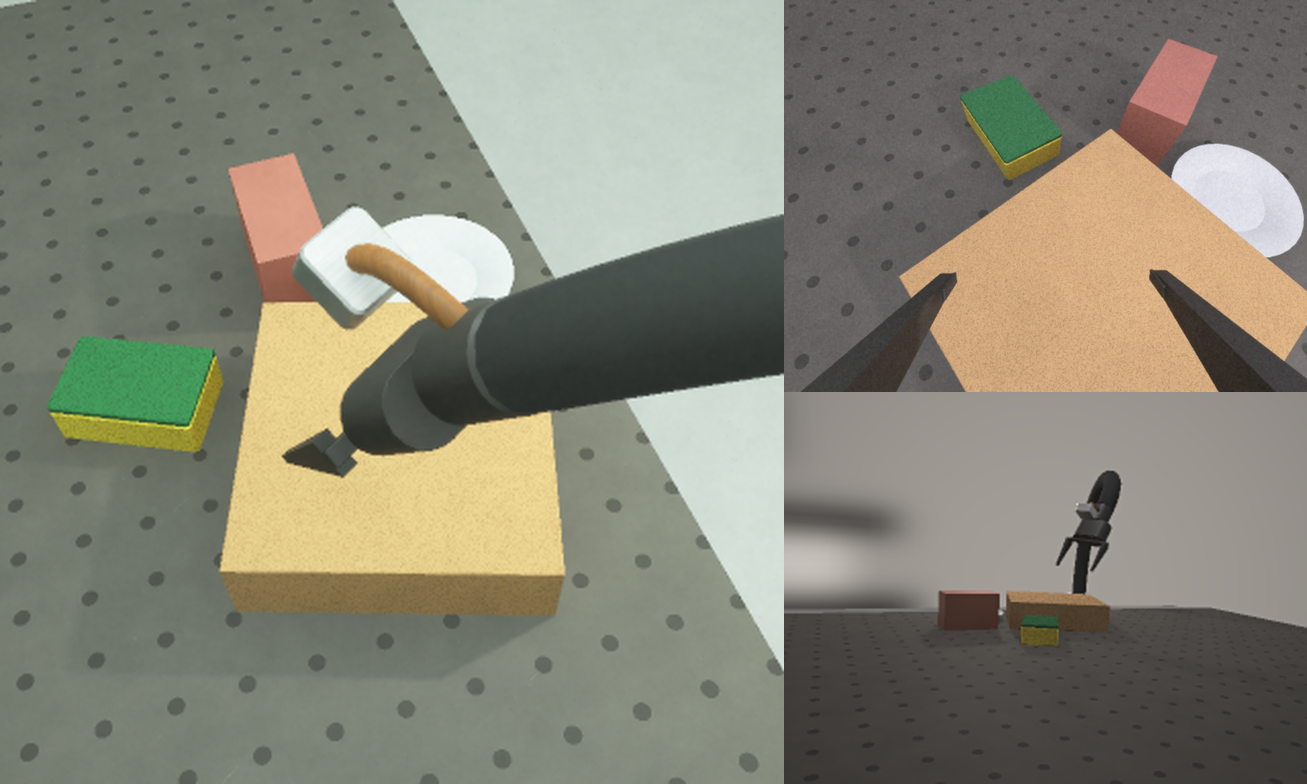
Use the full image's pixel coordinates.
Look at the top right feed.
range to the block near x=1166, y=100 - 26.4 centimetres.
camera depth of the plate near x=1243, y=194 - 30.4 centimetres.
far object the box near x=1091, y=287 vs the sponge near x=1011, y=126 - The sponge.
